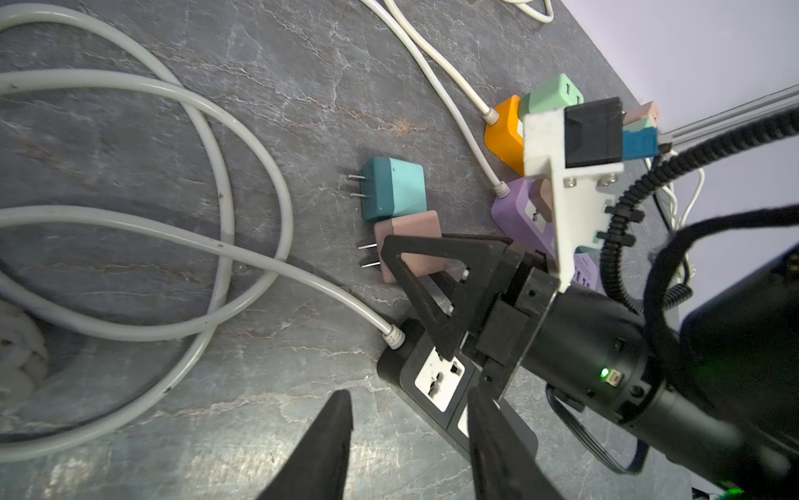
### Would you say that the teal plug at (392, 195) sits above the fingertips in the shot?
Yes.

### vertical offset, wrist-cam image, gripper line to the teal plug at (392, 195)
Nudge it 2.7 centimeters up.

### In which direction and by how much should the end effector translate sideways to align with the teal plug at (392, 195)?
Maybe 0.6 centimeters to the left.

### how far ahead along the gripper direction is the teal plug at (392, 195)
13.5 centimeters along the approach axis.

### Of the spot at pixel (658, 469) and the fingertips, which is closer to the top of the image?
The fingertips are closer to the top edge than the spot at pixel (658, 469).

